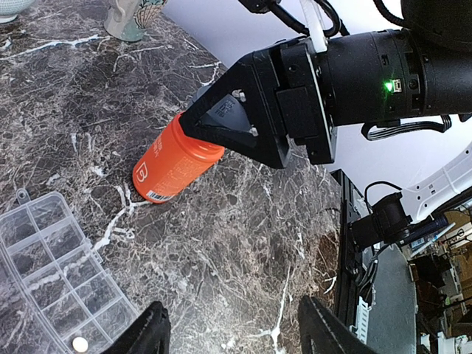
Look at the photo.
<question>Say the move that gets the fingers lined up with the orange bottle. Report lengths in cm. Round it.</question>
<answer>left: 4 centimeters and up: 2 centimeters</answer>
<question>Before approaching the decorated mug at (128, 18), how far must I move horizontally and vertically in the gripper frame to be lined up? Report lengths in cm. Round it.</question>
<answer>left: 16 centimeters and up: 18 centimeters</answer>
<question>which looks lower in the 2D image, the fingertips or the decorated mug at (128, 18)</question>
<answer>the fingertips</answer>
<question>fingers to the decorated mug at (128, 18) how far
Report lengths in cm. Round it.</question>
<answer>39 centimeters</answer>
